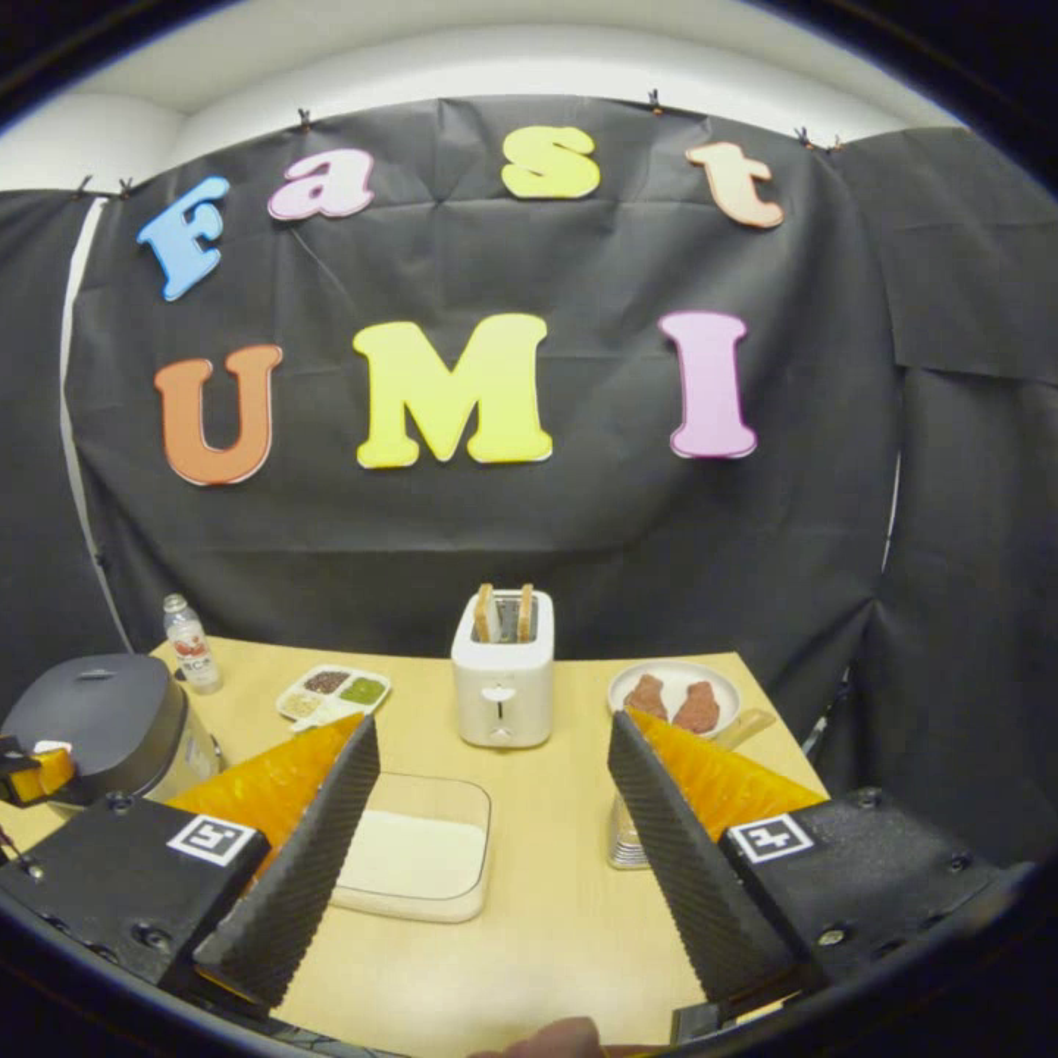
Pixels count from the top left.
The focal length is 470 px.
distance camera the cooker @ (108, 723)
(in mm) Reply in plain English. Looking through the camera, the cooker @ (108, 723) is about 323 mm away.
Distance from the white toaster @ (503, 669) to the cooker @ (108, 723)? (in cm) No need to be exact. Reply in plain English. In the real scene, the cooker @ (108, 723) and the white toaster @ (503, 669) are separated by 45 cm, point to point.
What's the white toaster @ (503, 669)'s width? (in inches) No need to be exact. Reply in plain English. The white toaster @ (503, 669) has a width of 5 in.
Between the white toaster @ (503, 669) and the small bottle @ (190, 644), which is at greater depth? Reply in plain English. Between the white toaster @ (503, 669) and the small bottle @ (190, 644), the one lying at greater depth is the small bottle.
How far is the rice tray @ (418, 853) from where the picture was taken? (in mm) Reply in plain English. The camera is separated from the rice tray @ (418, 853) by 379 mm.
